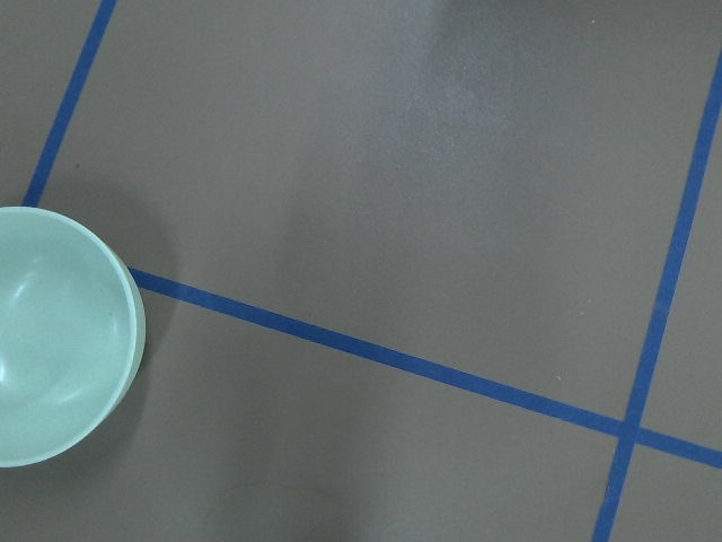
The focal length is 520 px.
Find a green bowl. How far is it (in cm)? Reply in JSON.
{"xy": [71, 305], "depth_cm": 32.0}
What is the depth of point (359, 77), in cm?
33.9
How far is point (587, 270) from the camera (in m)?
0.327
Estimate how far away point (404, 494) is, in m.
0.317
